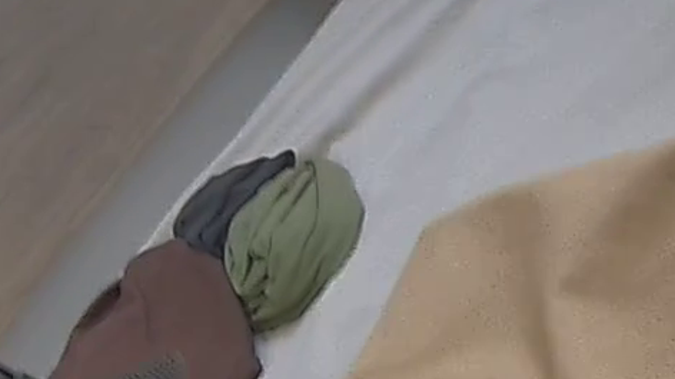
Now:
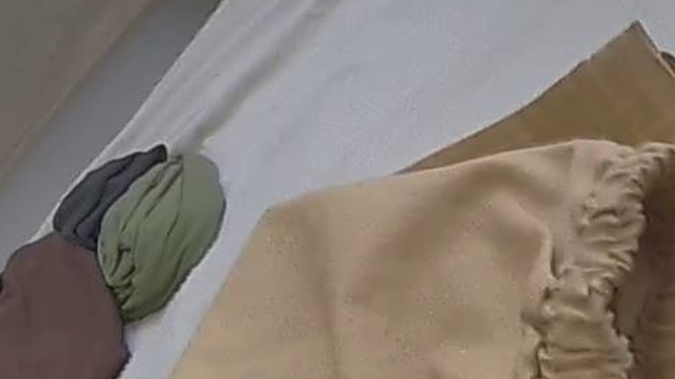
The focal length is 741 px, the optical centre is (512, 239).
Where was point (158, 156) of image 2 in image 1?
[286, 161]
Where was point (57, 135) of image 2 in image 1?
[169, 141]
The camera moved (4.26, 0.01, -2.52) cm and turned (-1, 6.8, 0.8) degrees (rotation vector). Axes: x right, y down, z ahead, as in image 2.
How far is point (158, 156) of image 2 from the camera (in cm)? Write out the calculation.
Same point in image 1: (286, 161)
Lens distortion: too large to triangulate
Depth ≈ 56.0 cm
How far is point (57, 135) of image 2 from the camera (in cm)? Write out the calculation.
Same point in image 1: (169, 141)
Lens distortion: too large to triangulate
Depth ≈ 96.6 cm
